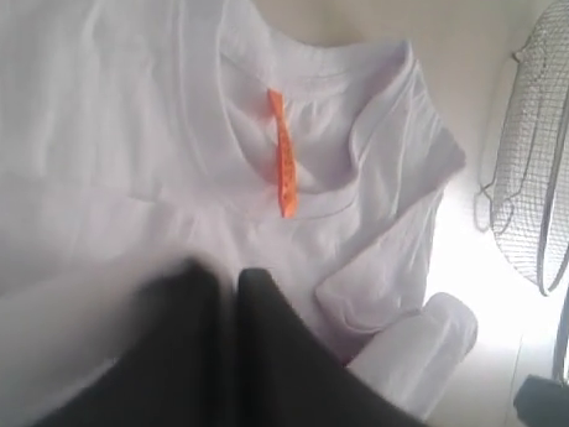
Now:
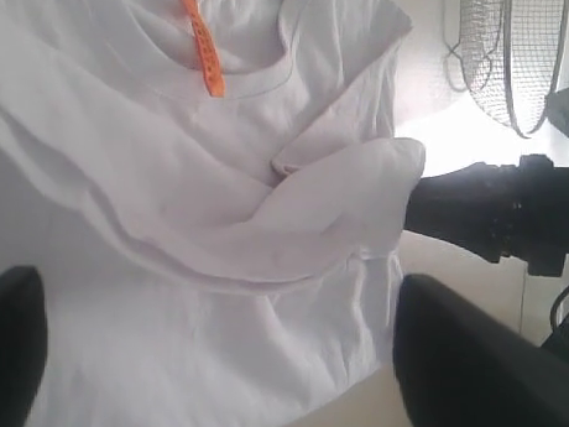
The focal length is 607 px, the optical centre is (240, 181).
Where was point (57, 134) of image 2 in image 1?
[113, 239]
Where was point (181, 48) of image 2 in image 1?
[261, 155]
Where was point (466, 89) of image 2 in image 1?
[489, 231]
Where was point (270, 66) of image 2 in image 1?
[340, 188]
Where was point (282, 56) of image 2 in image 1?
[353, 179]
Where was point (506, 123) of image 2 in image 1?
[528, 276]
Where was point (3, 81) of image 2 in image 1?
[71, 168]
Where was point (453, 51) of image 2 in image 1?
[484, 190]
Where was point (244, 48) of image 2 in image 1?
[315, 163]
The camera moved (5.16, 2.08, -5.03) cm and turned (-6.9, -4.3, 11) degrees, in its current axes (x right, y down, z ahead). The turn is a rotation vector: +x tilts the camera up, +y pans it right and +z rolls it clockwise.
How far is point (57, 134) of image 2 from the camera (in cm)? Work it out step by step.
Match in image 1: (113, 239)
Lens distortion: small
Corrected for the turn = (113, 239) rotated by (6.9, 4.3, -11) degrees = (166, 184)
Disparity in x = 166 − 57 = 109 px
Pixels from centre = 166 − 240 = -74 px
Depth = (focal length × move right − pixels from centre × move ahead) / disparity = (607 × 5.16 − (-74) × (-5.03)) / 109 = (3132.12 − 372.22) / 109 = 2759.9 / 109 = 25.3 cm
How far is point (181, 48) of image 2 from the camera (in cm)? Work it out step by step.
Match in image 1: (261, 155)
Lens distortion: small
Corrected for the turn = (261, 155) rotated by (6.9, 4.3, -11) degrees = (295, 73)
Disparity in x = 295 − 181 = 114 px
Pixels from centre = 295 − 240 = 55 px
Depth = (focal length × move right − pixels from centre × move ahead) / disparity = (607 × 5.16 − 55 × (-5.03)) / 114 = (3132.12 − (-276.65)) / 114 = 3408.77 / 114 = 29.9 cm
